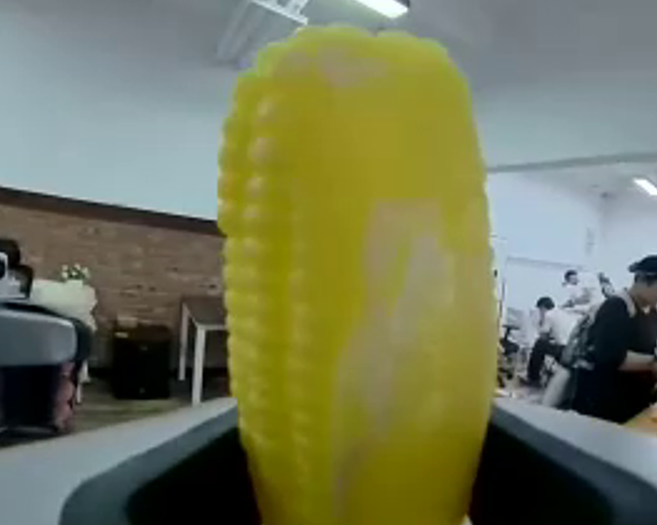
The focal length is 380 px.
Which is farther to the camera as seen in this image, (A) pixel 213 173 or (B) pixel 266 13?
(A) pixel 213 173

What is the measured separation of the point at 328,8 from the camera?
2.500 metres

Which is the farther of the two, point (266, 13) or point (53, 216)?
point (53, 216)

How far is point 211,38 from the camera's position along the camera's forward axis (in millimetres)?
2806

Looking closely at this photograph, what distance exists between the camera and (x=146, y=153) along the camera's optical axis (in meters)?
2.791

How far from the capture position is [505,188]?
180.08 inches

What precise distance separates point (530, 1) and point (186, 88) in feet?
9.293

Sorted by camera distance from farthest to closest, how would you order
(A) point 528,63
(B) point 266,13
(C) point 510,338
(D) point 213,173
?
(C) point 510,338 > (D) point 213,173 > (A) point 528,63 > (B) point 266,13

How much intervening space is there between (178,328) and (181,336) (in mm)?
69

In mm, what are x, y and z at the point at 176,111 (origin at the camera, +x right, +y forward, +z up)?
(-1261, 2830, 1190)

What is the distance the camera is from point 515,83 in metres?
2.477

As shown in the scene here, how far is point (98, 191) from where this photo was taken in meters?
2.666

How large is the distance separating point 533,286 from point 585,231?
5.790 ft

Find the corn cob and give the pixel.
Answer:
(348, 311)

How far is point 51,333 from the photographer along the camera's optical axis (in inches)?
7.74

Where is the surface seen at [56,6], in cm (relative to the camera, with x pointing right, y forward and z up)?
(-214.3, 218.1, 184.3)

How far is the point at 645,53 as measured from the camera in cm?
161.1

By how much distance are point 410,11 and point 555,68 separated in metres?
1.169
